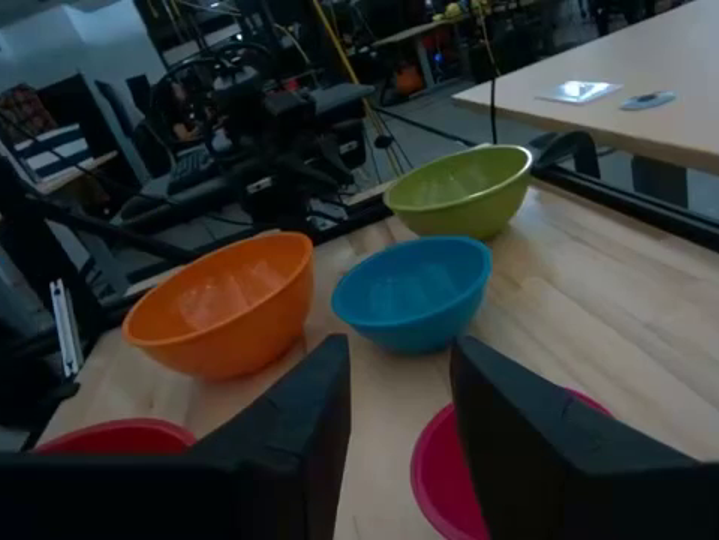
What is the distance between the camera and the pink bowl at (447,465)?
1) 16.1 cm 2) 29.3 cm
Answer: 2
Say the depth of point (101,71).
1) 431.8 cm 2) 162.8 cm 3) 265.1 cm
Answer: 1
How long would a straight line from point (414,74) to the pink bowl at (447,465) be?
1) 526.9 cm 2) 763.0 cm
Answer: 1
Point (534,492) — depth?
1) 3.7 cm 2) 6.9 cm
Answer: 2
